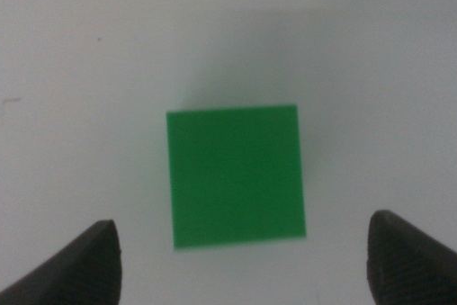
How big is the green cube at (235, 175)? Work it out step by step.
Physical span ~ 5.3 cm
Edges: (231, 107), (240, 243)
Span in the image = sqrt((240 - 231)**2 + (243 - 107)**2) = 136 px
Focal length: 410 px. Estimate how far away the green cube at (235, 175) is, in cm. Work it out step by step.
Depth = focal length * physical span / span in the image = 410 * 5.3 / 136 = 16.0 cm
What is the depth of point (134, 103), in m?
0.197
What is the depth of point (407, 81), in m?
0.212
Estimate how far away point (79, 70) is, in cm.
19.4
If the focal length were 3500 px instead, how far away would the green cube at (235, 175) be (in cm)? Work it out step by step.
Depth = focal length * physical span / span in the image = 3500 * 5.3 / 136 = 136.4 cm
